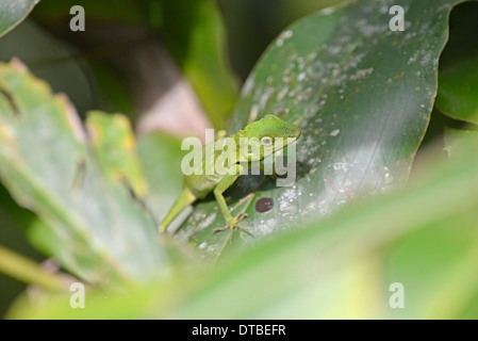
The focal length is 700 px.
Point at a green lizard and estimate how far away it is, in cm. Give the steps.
Position in the image: (240, 163)
Edge pixels: (161, 231), (284, 120)
Apparent size = sqrt((284 - 161)**2 + (231 - 120)**2) = 166 px
Real size ~ 5.8 cm
Depth = focal length * real size / apparent size = 700 * 5.8 / 166 = 24.5 cm
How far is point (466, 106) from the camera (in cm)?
22.2
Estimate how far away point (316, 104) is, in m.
0.24
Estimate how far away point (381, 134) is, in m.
0.22
